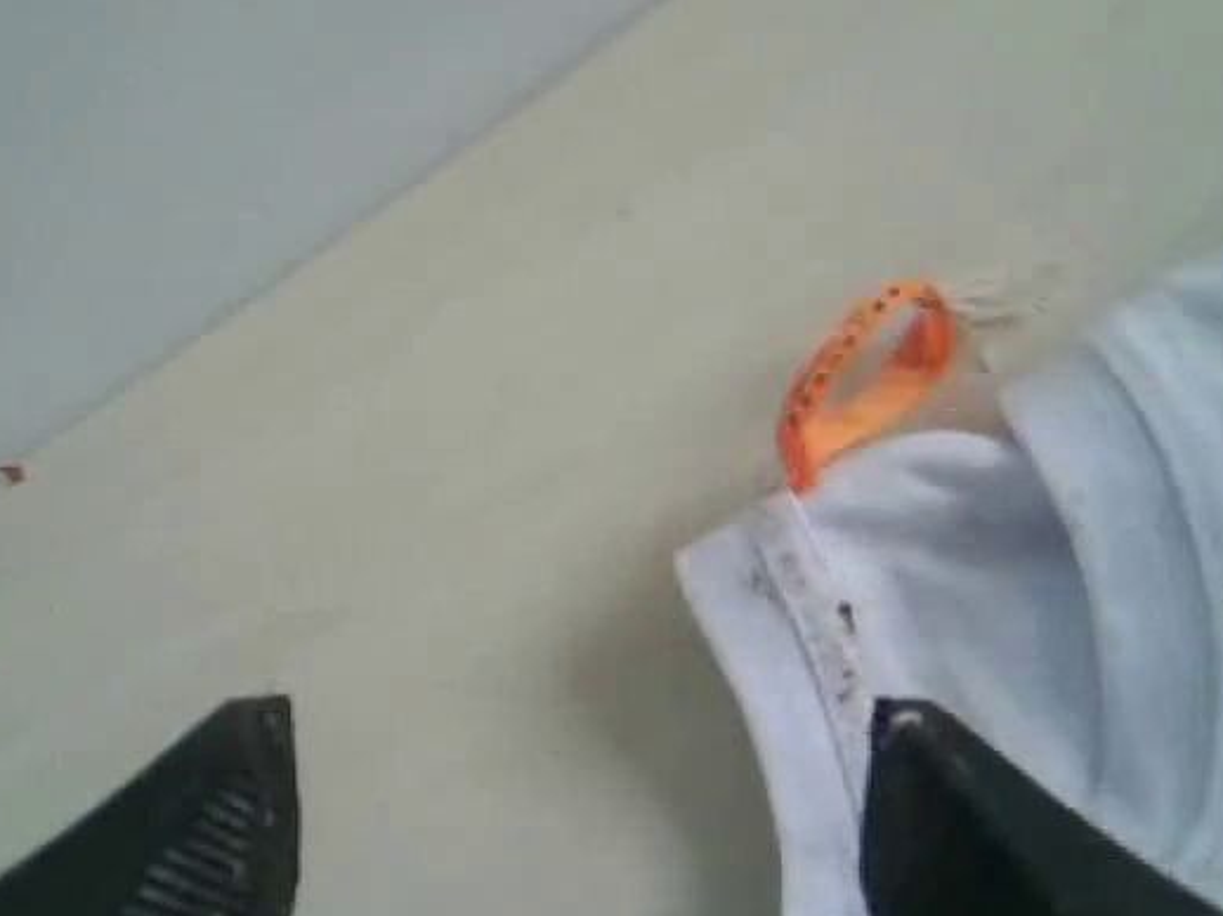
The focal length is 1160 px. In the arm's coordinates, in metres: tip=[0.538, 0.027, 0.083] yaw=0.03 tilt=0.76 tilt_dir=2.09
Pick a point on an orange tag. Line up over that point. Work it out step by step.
Orange tag: pixel (818, 430)
Where the gripper would land: (830, 803)
Error right in the picture ≈ 0.002 m
Error up in the picture ≈ 0.075 m
Picture right, in the arm's axes = (cos(yaw), sin(yaw)) = (cos(0.03), sin(0.03)) = (1.000, 0.030)
Picture up, in the arm's axes = (-sin(yaw), cos(yaw)) = (-0.030, 1.000)
Move = error right * picture right + error up * picture up = 0.002 * (1.000, 0.030) + 0.075 * (-0.030, 1.000) = (0.000, 0.075) m
Target = tip + move = (0.538, 0.027) + (0.000, 0.075) = (0.538, 0.102) m
Length of the move = sqrt(0.000^2 + 0.075^2) = 0.075 m
Lined up to begin with (within 0.02 m)? 0.075 >= 0.02, so no
